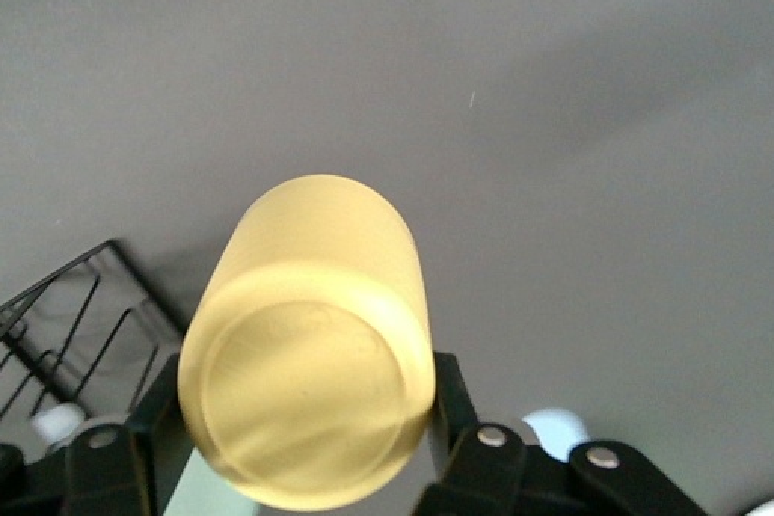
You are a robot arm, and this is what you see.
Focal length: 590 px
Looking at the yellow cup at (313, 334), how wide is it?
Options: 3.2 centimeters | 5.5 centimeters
5.5 centimeters
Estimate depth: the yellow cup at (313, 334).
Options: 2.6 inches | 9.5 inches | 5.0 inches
5.0 inches
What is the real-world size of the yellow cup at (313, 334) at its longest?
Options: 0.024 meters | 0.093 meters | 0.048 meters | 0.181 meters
0.093 meters
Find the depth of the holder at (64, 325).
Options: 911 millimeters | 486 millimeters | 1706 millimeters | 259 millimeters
486 millimeters
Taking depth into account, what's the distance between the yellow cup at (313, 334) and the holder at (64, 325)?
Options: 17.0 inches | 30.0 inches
17.0 inches
